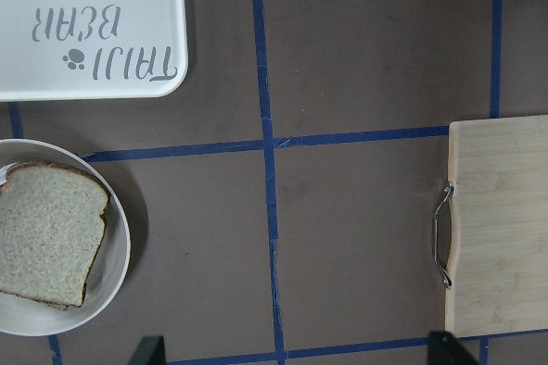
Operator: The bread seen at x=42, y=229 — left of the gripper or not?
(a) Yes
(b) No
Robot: a
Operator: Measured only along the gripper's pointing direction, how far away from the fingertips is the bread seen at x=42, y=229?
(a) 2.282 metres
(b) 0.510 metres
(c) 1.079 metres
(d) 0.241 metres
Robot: d
